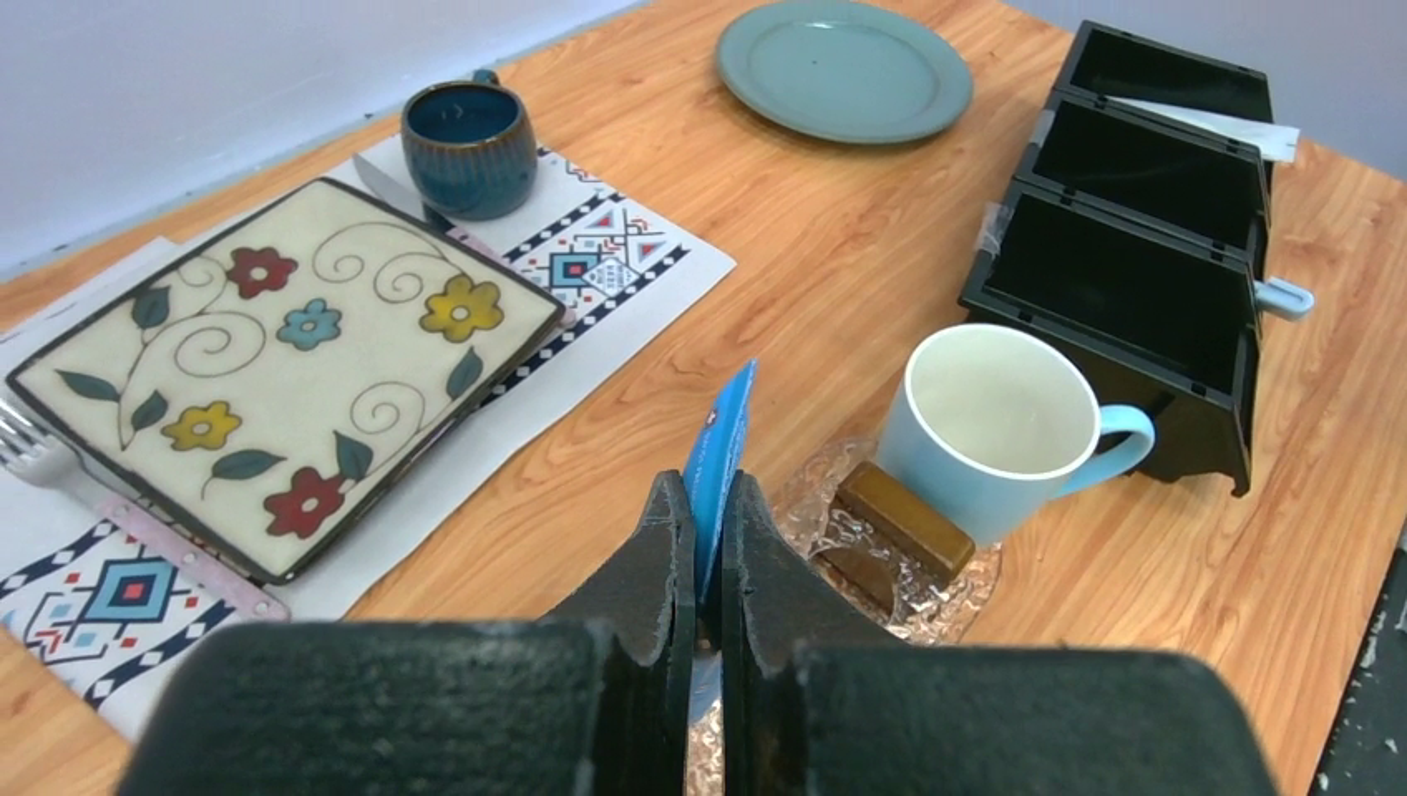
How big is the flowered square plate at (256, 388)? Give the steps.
True size: about 21.4 cm
Edges: (136, 492), (417, 223)
Apparent size = sqrt((417 - 136)^2 + (492 - 223)^2) = 389 px
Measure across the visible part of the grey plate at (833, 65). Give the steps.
True size: about 21.9 cm
Edges: (719, 46), (971, 96)
Apparent size = sqrt((971 - 719)^2 + (96 - 46)^2) = 257 px
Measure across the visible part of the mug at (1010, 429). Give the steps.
True size: about 9.0 cm
Edges: (947, 518), (1062, 357)
Apparent size = sqrt((1062 - 947)^2 + (518 - 357)^2) = 198 px
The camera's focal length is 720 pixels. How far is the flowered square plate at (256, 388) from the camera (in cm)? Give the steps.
Depth = focal length * true size / apparent size = 720 * 21.4 / 389 = 39.6 cm
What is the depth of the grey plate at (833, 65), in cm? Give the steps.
Depth = focal length * true size / apparent size = 720 * 21.9 / 257 = 61.4 cm
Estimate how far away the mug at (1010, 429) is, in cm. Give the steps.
Depth = focal length * true size / apparent size = 720 * 9.0 / 198 = 32.7 cm
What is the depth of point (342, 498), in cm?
34.9
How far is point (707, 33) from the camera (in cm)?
66.6
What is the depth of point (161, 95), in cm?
46.6
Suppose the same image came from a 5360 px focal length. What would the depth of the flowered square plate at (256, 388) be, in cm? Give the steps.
Depth = focal length * true size / apparent size = 5360 * 21.4 / 389 = 294.9 cm
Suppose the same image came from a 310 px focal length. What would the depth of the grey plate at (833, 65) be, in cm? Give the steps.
Depth = focal length * true size / apparent size = 310 * 21.9 / 257 = 26.4 cm
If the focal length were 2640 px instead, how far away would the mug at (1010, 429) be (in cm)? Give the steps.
Depth = focal length * true size / apparent size = 2640 * 9.0 / 198 = 120.0 cm
